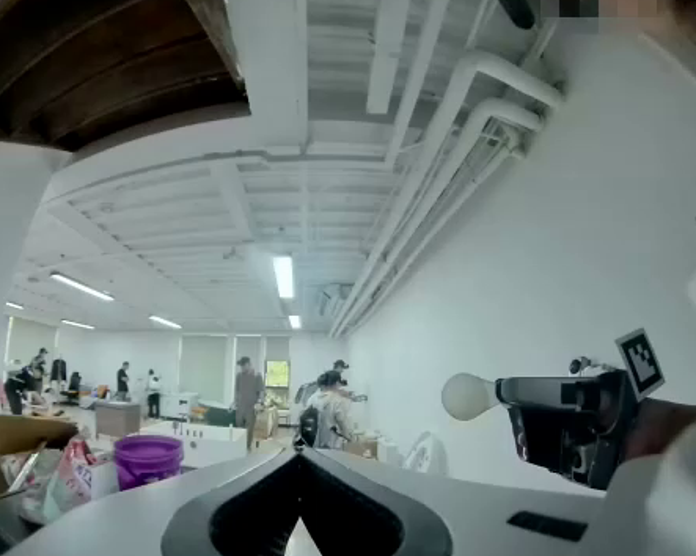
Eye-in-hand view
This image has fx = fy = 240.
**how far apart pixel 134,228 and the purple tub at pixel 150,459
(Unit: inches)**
about 102.7 in

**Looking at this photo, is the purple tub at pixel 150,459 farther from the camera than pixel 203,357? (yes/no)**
no

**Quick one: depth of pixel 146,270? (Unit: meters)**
about 2.566 m

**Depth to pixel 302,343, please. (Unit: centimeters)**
about 450.1 cm

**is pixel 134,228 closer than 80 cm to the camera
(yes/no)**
no

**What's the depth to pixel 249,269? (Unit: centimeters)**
about 311.3 cm

